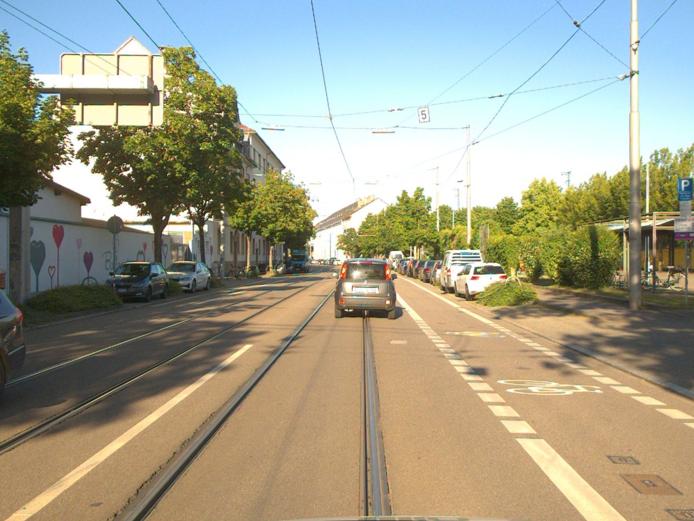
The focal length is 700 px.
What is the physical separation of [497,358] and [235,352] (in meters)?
4.30

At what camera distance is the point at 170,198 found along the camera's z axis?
105ft

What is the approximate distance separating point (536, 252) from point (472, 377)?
83.8 ft

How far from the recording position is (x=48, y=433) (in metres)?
6.43

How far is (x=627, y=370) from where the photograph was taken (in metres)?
10.3

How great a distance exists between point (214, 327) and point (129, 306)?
33.9ft

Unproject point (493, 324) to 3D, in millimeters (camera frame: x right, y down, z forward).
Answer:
(3728, 1532, 17633)

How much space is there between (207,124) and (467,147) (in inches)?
912

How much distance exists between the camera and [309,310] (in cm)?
2101

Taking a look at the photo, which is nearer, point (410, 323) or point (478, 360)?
point (478, 360)

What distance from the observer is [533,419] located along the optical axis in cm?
691

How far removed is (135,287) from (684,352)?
67.6 feet

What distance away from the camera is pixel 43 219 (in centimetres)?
2729

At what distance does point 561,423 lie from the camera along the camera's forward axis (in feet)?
22.1

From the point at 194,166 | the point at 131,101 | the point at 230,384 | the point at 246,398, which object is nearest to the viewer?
the point at 246,398

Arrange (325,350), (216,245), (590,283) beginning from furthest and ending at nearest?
(216,245) → (590,283) → (325,350)

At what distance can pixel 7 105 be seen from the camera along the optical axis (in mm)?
16465

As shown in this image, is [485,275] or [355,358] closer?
[355,358]

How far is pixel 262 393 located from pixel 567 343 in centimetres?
764

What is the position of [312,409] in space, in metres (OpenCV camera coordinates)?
(-0.35, 1.44, 7.15)

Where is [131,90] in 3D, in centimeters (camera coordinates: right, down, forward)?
(-614, -463, 2025)

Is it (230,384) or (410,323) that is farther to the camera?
(410,323)

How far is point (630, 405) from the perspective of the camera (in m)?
7.60
